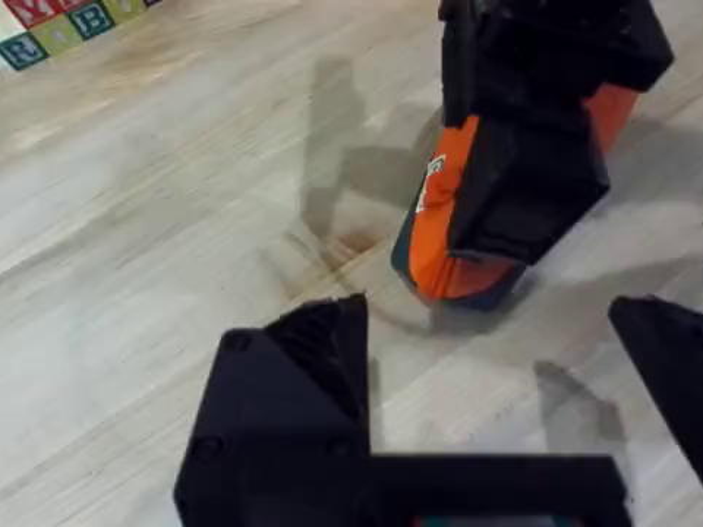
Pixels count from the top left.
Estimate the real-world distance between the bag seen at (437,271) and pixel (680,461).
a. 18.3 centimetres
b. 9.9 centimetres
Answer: a.
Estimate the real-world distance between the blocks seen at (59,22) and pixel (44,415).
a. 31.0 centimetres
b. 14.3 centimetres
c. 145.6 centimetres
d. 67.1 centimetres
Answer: a.
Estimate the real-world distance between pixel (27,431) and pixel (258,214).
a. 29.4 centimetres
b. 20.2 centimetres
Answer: b.
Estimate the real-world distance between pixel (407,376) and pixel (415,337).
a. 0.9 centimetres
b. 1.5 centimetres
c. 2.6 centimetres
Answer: c.
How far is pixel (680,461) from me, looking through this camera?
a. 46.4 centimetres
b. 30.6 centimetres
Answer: b.
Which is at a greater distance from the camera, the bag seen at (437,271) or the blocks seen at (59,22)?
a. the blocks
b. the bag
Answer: a.
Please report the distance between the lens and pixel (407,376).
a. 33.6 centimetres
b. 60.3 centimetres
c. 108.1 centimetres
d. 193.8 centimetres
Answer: a.
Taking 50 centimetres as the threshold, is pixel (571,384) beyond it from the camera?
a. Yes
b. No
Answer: b.
